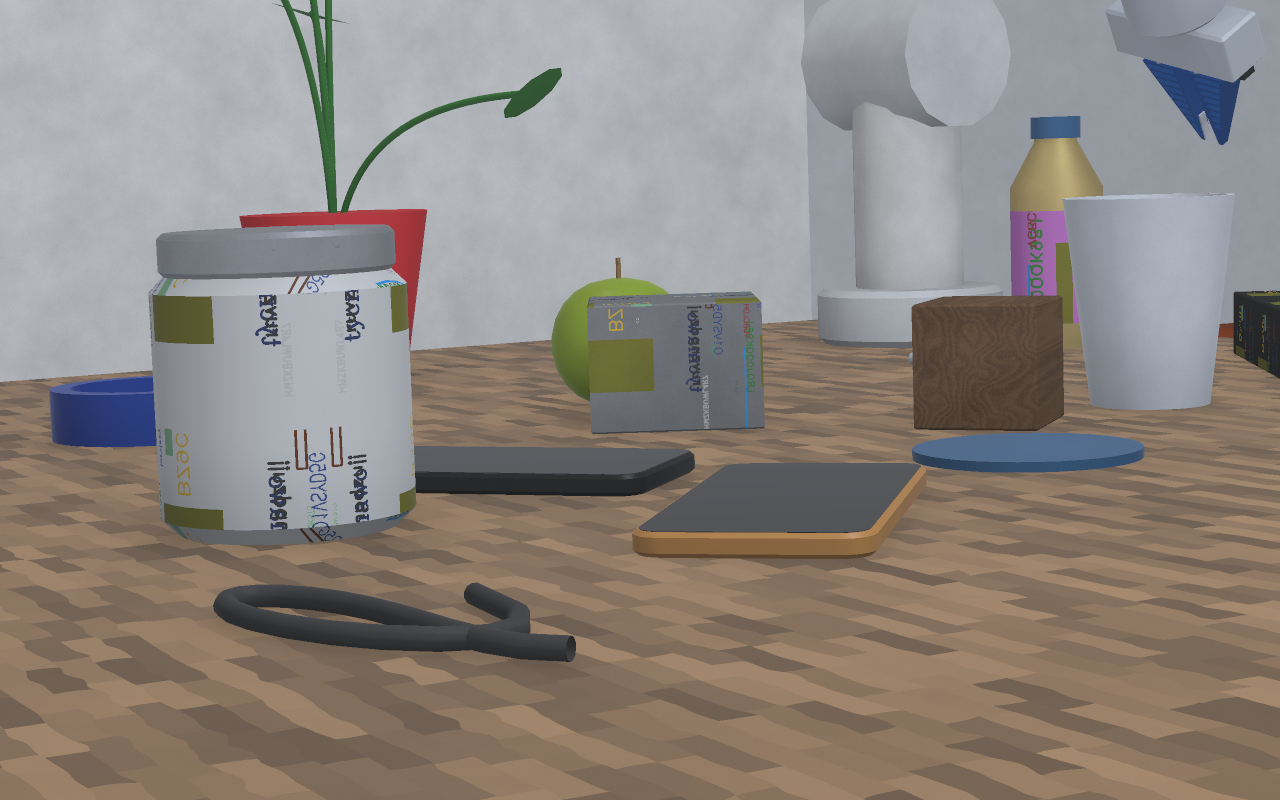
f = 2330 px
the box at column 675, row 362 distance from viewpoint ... 41.3 inches
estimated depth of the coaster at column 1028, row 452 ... 35.9 inches
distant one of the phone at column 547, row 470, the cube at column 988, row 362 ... The cube
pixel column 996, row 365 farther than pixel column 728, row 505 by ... 9.4 inches
